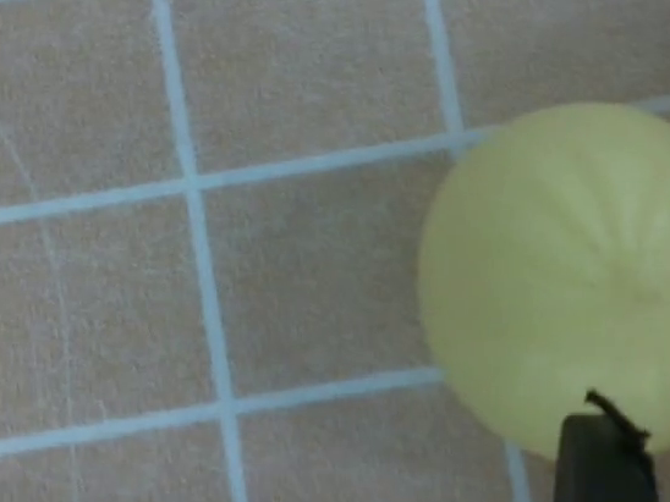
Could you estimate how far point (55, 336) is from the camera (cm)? 19.8 cm.
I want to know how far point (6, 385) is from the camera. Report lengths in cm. 19.8 cm.
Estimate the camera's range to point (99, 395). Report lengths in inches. 7.7 in.
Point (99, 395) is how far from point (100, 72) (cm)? 5.8 cm.
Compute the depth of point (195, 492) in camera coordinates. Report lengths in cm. 19.4 cm.
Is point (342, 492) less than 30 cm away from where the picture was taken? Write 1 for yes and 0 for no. 1
